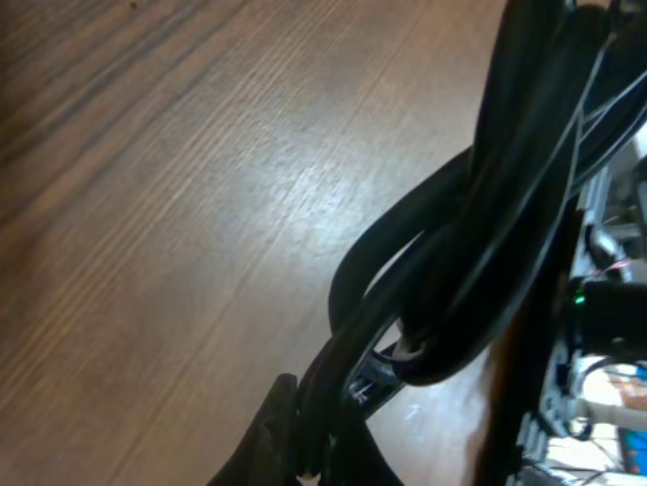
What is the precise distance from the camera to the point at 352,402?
80mm

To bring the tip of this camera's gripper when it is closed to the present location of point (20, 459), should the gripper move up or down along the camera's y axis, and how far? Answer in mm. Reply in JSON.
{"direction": "down", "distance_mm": 32}

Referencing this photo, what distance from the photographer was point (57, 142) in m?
0.138

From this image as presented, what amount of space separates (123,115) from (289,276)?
9.5cm

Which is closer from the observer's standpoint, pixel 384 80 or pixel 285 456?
pixel 285 456

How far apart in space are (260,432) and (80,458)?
0.109 m

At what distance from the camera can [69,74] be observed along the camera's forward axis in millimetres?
141

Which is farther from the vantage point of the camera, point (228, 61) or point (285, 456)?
point (228, 61)

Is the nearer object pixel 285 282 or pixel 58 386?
pixel 58 386

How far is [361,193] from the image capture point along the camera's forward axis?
237mm

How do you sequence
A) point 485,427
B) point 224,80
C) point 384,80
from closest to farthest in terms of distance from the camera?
point 224,80, point 384,80, point 485,427

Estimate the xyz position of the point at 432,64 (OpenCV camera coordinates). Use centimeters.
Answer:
(7.0, -11.6, 28.5)

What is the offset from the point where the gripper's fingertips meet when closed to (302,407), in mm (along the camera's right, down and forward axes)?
(-1, -5, -18)

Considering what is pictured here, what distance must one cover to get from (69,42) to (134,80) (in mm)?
22

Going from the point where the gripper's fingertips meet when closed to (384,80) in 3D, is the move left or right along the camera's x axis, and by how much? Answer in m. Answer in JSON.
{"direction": "right", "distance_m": 0.037}

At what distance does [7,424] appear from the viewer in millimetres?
128

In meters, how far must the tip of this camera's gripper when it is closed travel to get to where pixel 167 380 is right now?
0.089

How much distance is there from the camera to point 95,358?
14.5 cm

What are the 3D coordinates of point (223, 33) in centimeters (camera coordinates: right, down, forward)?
(-4.2, -8.7, 18.0)

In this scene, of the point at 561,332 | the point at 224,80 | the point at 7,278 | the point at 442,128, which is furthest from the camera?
the point at 561,332

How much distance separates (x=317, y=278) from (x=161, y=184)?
87 mm

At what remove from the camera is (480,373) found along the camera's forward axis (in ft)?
1.055

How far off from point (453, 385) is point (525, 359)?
93 mm

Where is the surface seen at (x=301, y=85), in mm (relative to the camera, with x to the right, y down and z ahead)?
(-11, -75, 208)

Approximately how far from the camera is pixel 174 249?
165 mm

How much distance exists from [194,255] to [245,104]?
0.069m

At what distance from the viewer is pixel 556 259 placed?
0.378 meters
